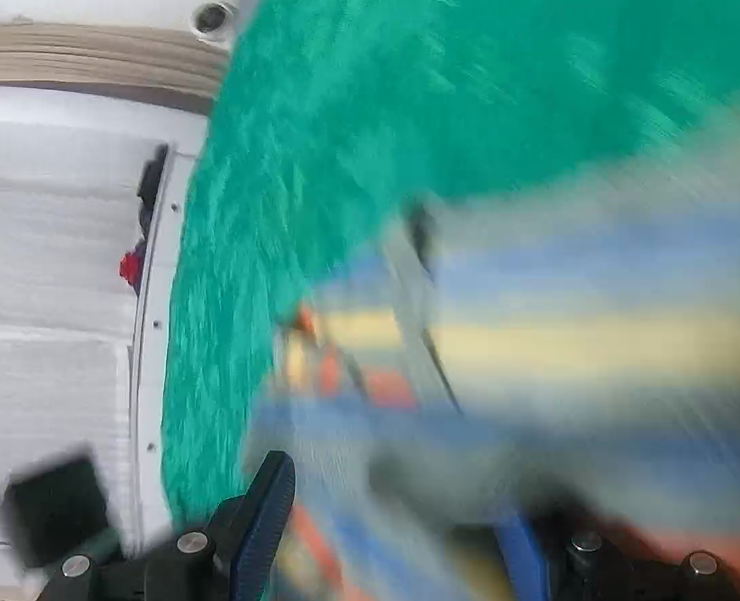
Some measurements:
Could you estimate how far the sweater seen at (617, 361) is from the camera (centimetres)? 7.5
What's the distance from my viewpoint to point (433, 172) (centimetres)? 14.2
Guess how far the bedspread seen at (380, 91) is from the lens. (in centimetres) 18.5
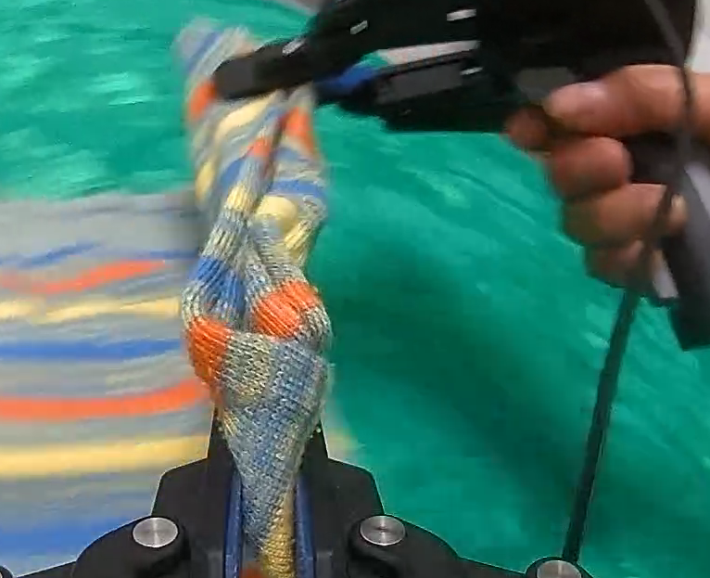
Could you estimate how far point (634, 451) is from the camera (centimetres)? 30.2
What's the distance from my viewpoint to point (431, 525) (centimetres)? 21.6
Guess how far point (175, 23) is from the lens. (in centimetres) 66.0
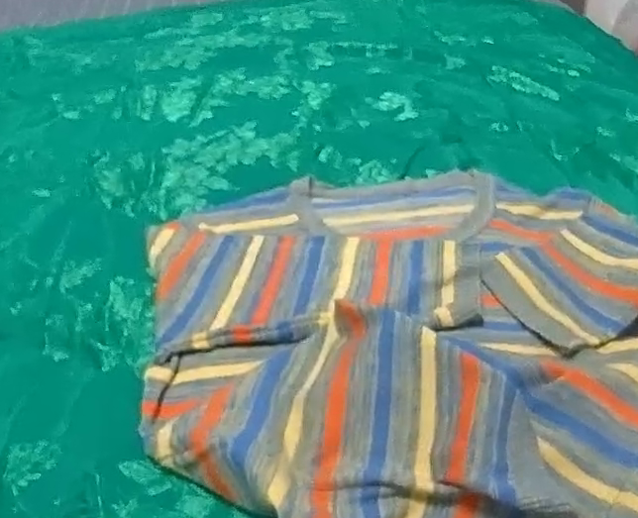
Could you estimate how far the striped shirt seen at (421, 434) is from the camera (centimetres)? 32.8
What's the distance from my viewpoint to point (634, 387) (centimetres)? 36.7
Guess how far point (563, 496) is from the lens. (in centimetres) 30.1
